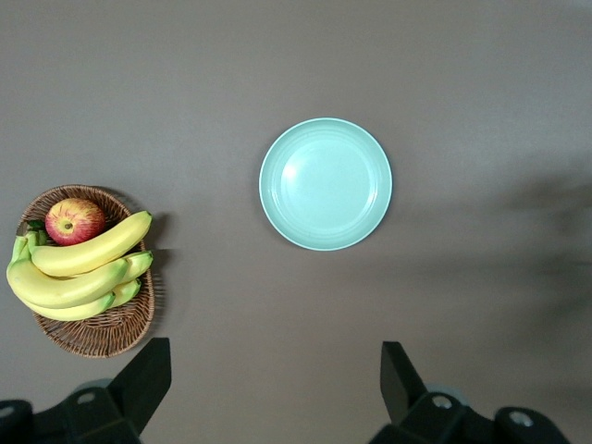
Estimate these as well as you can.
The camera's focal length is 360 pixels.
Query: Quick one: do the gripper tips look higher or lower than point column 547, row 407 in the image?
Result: higher
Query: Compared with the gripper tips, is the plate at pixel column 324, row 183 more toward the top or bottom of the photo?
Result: top
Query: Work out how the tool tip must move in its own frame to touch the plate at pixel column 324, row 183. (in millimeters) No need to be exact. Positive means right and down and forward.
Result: [49, -93, 401]
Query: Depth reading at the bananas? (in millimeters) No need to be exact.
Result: 500
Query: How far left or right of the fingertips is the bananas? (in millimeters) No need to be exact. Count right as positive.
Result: -299
